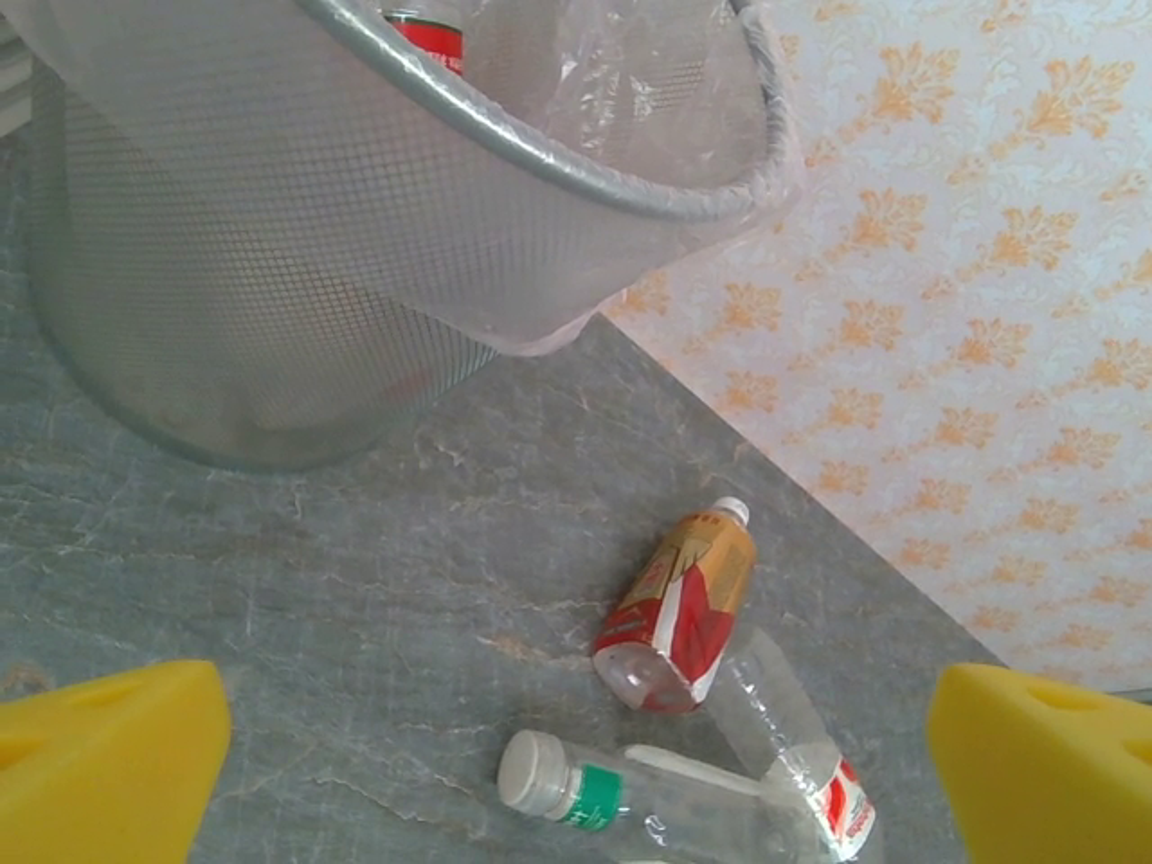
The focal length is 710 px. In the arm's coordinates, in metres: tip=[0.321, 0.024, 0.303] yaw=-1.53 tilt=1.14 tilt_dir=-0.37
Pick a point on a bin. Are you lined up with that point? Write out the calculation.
Bin: pixel (360, 234)
Where the gripper would land if lowered straight down: (121, 798)
Error right in the picture ~ -0.017 m (measured in the arm's xy plane; from this camera angle, the point appears right of the landing spot)
Error up in the picture ~ 0.133 m
Picture right, in the arm's axes = (cos(yaw), sin(yaw)) = (cos(-1.53), sin(-1.53)) = (0.041, -0.999)
Picture up, in the arm's axes = (-sin(yaw), cos(yaw)) = (0.999, 0.041)
Move = error right * picture right + error up * picture up = -0.017 * (0.041, -0.999) + 0.133 * (0.999, 0.041) = (0.132, 0.022) m
New position = tip + move = (0.321, 0.024) + (0.132, 0.022) = (0.453, 0.046) m
Distance to move = sqrt(0.132**2 + 0.022**2) = 0.134 m
Lined up (within 0.02 m)? 0.134 >= 0.02, so no
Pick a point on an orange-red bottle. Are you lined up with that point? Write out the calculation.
Orange-red bottle: pixel (681, 585)
Where the gripper would land if lowered straight down: (121, 798)
Error right in the picture ~ 0.275 m
Error up in the picture ~ 0.129 m
Picture right, in the arm's axes = (cos(yaw), sin(yaw)) = (cos(-1.53), sin(-1.53)) = (0.041, -0.999)
Picture up, in the arm's axes = (-sin(yaw), cos(yaw)) = (0.999, 0.041)
Move = error right * picture right + error up * picture up = 0.275 * (0.041, -0.999) + 0.129 * (0.999, 0.041) = (0.140, -0.269) m
New position = tip + move = (0.321, 0.024) + (0.140, -0.269) = (0.461, -0.245) m
Distance to move = sqrt(0.140**2 + (-0.269)**2) = 0.303 m
Lined up (within 0.02 m)? 0.303 >= 0.02, so no
